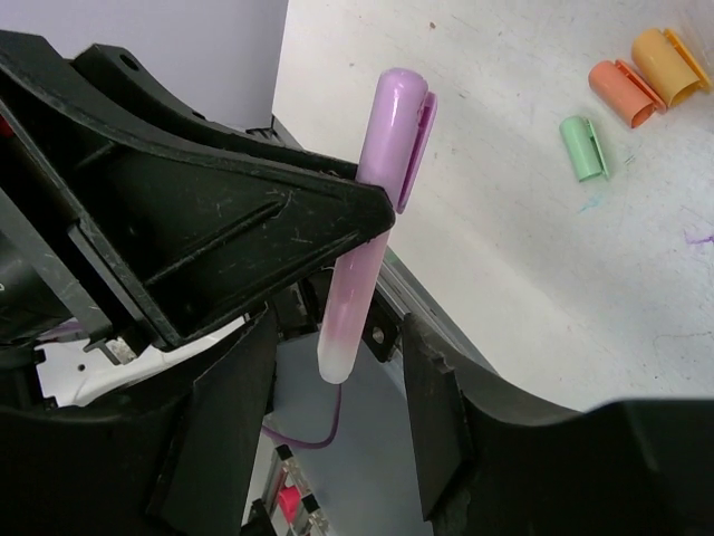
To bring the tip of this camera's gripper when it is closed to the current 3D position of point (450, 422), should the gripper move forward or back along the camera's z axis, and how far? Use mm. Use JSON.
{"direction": "back", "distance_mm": 74}

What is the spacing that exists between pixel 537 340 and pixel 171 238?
29.7 cm

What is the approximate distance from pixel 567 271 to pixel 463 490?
0.28 meters

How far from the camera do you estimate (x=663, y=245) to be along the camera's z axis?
0.26 metres

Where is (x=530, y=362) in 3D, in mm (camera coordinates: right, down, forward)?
(142, 72, 357)

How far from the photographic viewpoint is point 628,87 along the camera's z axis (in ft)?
0.79

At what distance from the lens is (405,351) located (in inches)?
5.44

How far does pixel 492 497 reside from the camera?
60 millimetres

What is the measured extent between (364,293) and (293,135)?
0.48 m

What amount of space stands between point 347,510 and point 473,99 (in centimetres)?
64.5

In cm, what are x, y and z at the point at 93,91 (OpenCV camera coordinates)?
(-7.9, -5.5, 12.9)

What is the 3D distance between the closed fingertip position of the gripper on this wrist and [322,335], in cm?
2.6

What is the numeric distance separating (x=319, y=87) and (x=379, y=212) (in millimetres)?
433

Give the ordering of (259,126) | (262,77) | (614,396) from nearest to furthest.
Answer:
(614,396) → (262,77) → (259,126)

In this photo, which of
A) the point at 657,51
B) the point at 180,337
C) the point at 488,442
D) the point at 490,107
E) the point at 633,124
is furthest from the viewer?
the point at 490,107

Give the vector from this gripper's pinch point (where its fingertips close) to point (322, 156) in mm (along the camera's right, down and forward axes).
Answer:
(-6, -60, 13)

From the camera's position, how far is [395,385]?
20.52 inches

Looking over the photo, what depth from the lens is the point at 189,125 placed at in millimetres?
159

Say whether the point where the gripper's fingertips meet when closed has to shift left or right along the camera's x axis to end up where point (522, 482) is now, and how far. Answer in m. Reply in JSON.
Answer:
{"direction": "right", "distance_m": 0.026}

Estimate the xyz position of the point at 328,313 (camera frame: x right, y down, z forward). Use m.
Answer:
(-0.011, 0.015, 0.168)

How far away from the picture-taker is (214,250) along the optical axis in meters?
0.14

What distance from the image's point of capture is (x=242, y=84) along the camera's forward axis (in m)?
0.63

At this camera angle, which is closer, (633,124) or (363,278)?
(363,278)

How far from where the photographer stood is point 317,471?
780mm

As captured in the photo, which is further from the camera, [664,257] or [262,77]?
[262,77]

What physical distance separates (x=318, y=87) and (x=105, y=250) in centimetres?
44.8

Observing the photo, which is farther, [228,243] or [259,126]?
[259,126]
